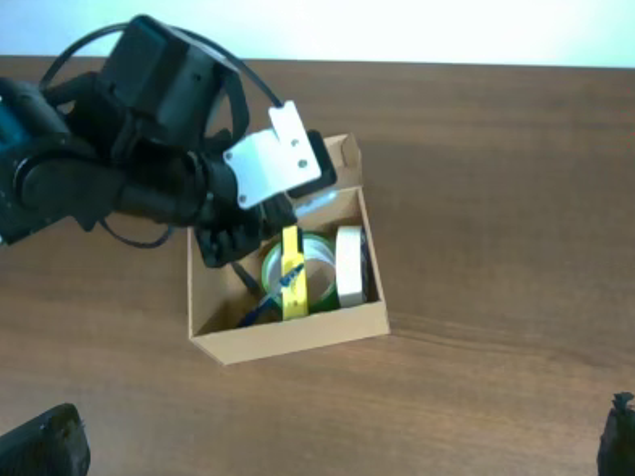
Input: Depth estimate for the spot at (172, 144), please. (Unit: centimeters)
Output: Close to 34.1 cm.
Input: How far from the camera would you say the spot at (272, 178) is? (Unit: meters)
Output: Depth: 0.405 m.
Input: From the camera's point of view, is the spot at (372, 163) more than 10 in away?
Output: yes
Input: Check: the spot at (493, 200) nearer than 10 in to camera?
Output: no
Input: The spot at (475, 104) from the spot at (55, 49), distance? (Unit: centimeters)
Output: Close to 69.4 cm.
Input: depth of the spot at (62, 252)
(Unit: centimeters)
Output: It's 71.0 cm away.
